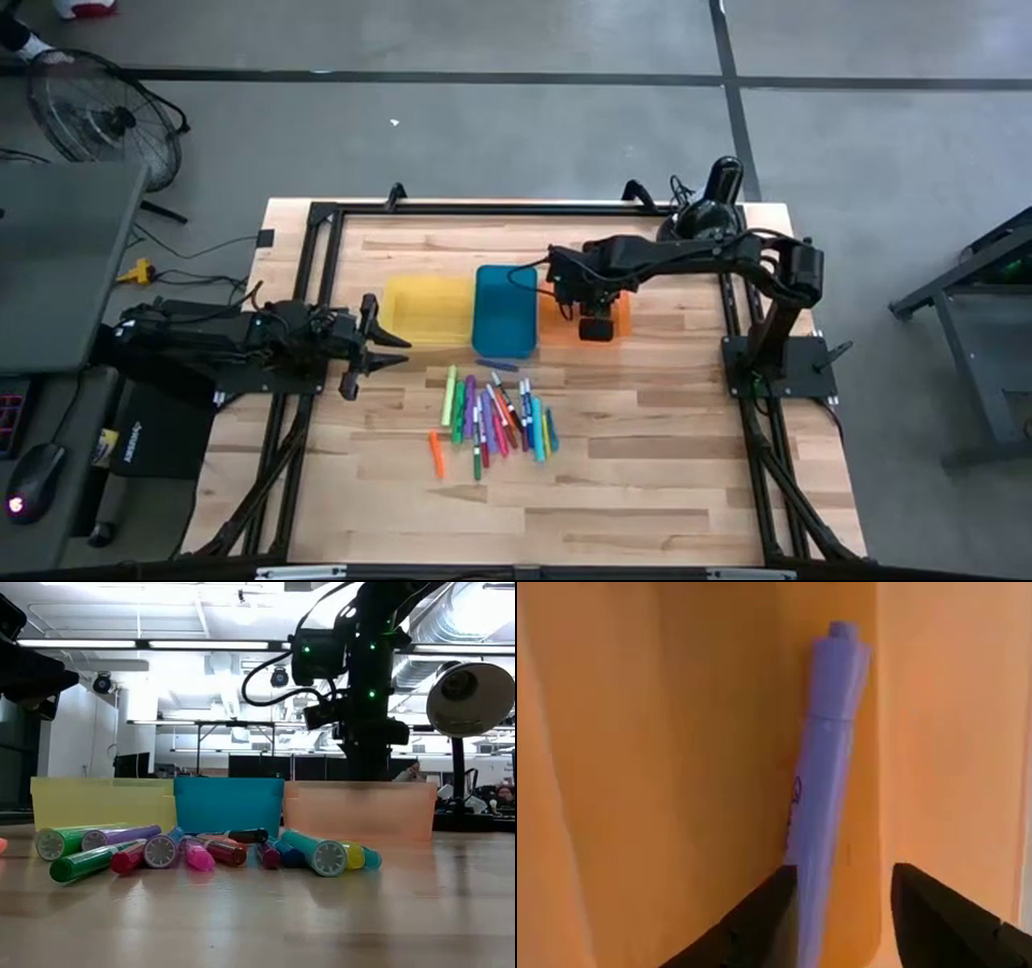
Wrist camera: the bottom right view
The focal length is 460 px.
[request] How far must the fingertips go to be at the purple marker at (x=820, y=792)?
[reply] About 1.6in
